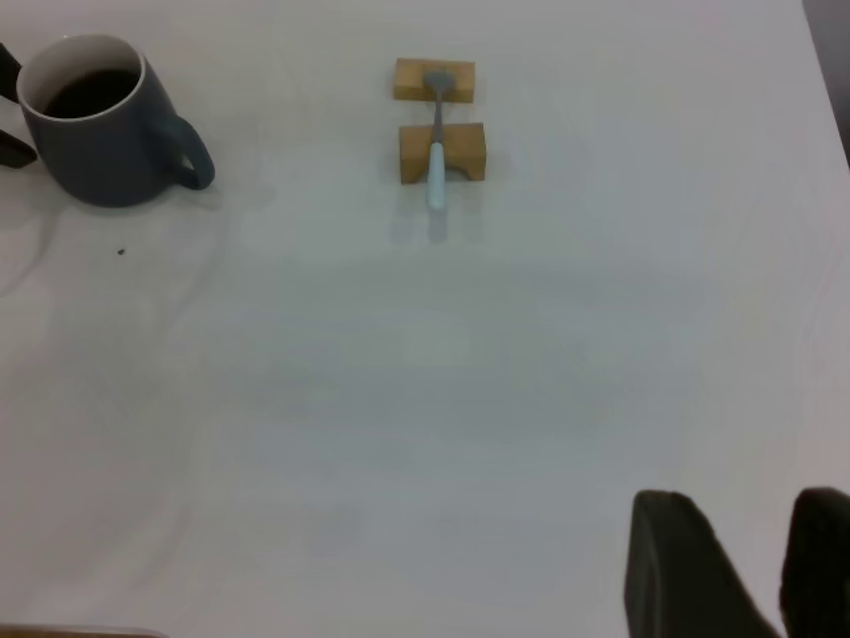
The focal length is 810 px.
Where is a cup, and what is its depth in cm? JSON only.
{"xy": [113, 156], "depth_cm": 52.6}
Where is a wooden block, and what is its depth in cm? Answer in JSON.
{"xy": [408, 87], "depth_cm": 61.5}
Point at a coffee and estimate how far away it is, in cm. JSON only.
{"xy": [93, 93], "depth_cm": 54.7}
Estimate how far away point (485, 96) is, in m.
0.629
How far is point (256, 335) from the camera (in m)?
0.526
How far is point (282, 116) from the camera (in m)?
0.612
